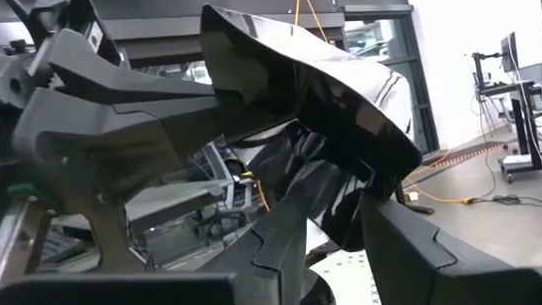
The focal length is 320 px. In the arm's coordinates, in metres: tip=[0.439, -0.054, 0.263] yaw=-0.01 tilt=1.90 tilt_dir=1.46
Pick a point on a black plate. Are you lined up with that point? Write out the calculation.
Black plate: pixel (311, 95)
Spot straight below the gripper: (337, 199)
Offset right in the image ≈ 0.002 m
Offset up in the image ≈ 0.007 m
Image right, in the arm's axes = (cos(yaw), sin(yaw)) = (cos(-0.01), sin(-0.01)) = (1.000, -0.010)
Image up, in the arm's axes = (-sin(yaw), cos(yaw)) = (0.010, 1.000)
Move = offset right · image right + offset up · image up = 0.002 · (1.000, -0.010) + 0.007 · (0.010, 1.000) = (0.002, 0.007) m
Target = tip + move = (0.439, -0.054) + (0.002, 0.007) = (0.441, -0.047) m
Distance to move = √(0.002² + 0.007²) = 0.007 m
Lined up (within 0.02 m)? 0.007 < 0.02, so yes
